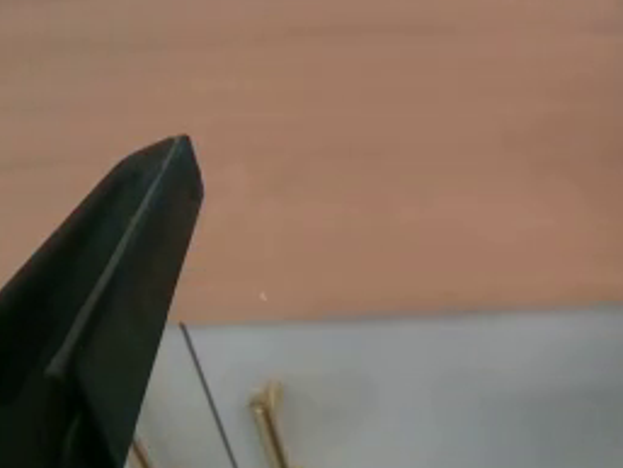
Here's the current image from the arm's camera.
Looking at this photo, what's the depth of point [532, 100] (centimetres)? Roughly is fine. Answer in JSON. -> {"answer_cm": 50}
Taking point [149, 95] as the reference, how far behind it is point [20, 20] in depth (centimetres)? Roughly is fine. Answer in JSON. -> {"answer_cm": 10}
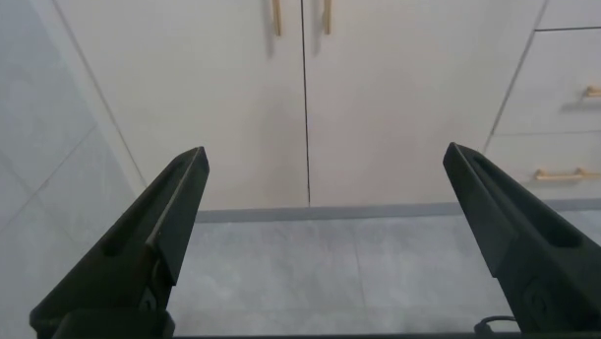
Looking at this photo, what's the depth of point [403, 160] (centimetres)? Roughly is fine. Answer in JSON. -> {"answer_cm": 78}
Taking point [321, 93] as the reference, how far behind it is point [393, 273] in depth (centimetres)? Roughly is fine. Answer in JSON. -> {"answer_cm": 21}
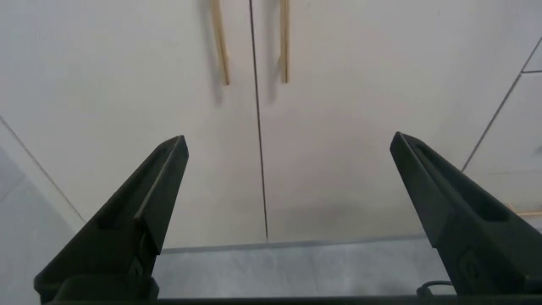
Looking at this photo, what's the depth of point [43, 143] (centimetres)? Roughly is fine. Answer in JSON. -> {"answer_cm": 45}
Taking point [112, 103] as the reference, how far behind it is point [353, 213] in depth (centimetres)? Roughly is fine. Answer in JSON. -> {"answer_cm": 25}
